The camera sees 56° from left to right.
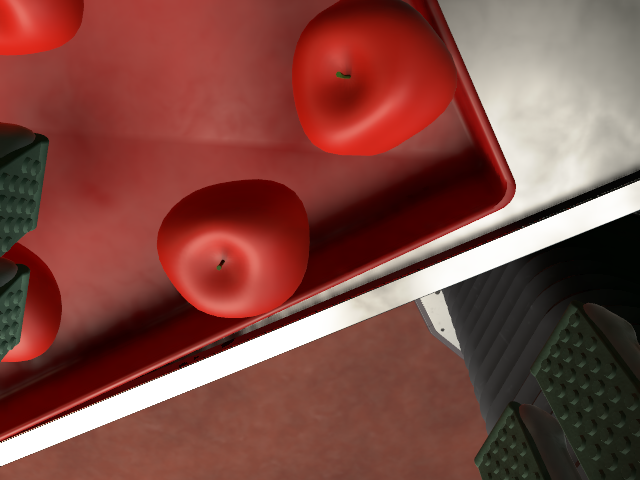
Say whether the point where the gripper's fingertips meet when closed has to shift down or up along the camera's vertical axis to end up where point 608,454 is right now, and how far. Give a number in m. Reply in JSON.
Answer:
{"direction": "down", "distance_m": 0.021}

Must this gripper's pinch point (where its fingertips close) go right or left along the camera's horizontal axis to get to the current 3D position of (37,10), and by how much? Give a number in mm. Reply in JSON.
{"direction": "left", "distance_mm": 148}

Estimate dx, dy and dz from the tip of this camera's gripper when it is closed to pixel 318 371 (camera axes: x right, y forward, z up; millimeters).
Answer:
(2, 1594, -358)

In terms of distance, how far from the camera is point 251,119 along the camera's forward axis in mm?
504

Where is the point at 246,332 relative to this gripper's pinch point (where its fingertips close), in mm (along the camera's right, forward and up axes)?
(-67, 471, -75)

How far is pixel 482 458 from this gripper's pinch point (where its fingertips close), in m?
0.06

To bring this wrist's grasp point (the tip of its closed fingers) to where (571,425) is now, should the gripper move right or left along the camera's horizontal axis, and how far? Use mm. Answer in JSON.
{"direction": "right", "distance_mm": 57}

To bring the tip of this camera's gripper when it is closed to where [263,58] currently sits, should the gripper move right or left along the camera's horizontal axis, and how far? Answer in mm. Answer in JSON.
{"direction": "left", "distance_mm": 39}

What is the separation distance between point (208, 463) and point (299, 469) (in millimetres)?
285

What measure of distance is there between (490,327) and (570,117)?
524mm

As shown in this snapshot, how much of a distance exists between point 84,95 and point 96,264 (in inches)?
6.23

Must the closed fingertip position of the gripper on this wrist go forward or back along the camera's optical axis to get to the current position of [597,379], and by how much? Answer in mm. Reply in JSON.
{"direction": "back", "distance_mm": 18}

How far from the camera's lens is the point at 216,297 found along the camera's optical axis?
408 mm

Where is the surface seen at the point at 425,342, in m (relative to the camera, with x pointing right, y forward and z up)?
(0.293, 1.679, -0.285)

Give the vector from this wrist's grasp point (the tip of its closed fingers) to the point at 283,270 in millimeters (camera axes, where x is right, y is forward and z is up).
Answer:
(-18, 271, -3)

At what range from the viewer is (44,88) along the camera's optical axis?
0.50 meters

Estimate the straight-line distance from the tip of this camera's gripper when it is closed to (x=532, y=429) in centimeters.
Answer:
6.0

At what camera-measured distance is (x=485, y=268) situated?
1.815 ft

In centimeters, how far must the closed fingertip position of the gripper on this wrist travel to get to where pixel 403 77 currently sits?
23.1

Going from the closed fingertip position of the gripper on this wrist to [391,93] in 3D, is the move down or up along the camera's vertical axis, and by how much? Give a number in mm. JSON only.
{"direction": "up", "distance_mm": 99}
